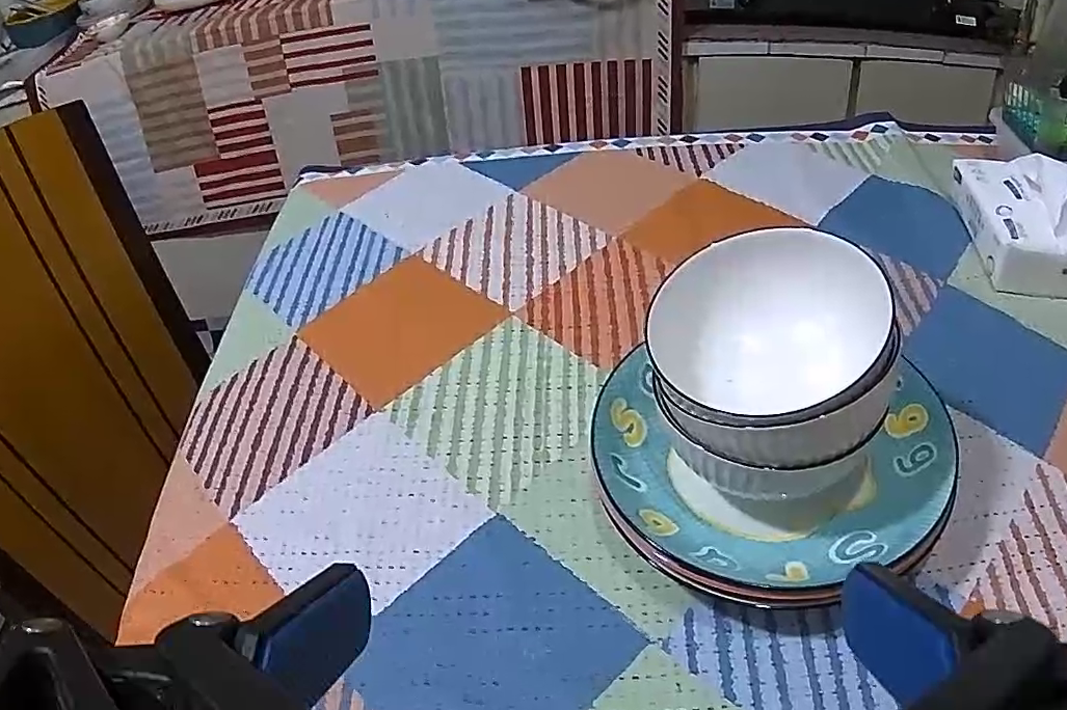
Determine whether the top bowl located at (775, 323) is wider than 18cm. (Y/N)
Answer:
N
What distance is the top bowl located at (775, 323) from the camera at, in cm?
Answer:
36.5cm
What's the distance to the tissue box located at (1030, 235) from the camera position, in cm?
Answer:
52.4cm
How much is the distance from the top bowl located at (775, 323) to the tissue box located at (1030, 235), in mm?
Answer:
309mm
